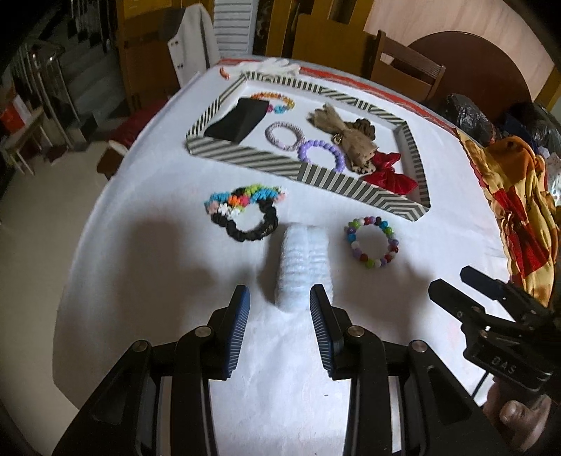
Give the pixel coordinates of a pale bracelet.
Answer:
[284, 135]

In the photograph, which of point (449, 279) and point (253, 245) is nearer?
point (253, 245)

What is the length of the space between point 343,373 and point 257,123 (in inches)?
12.53

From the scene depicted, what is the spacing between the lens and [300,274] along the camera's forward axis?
17.4 centimetres

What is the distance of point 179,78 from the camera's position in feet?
2.237

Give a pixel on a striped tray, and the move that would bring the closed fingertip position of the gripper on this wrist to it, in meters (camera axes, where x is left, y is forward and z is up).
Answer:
(246, 158), offset (0.042, 0.113, 0.127)

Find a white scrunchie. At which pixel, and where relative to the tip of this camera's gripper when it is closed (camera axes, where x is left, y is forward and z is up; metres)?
[303,267], offset (-0.019, 0.048, 0.009)

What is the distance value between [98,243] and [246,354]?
0.211 meters

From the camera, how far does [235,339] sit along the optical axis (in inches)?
3.23

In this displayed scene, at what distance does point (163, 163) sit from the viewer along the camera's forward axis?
24.6 centimetres

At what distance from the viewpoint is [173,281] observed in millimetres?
188

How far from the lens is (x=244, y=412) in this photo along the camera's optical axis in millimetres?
146

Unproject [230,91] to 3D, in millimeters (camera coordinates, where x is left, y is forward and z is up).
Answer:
(85, 294, 242)

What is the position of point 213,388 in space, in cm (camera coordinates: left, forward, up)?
(6.1, 15.3, -13.8)

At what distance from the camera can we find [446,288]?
0.126m

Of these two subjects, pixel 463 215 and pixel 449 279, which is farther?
pixel 463 215

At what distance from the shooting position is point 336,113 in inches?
11.55

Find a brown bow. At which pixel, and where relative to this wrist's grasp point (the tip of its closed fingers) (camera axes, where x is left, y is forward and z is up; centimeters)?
(354, 139), offset (-10.5, 14.5, 17.2)

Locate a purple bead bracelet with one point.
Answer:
[320,154]

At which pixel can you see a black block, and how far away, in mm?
[238, 121], 255 mm

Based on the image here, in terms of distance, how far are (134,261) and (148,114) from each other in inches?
36.68

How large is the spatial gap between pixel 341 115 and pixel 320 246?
291 millimetres

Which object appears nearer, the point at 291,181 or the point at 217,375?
the point at 217,375
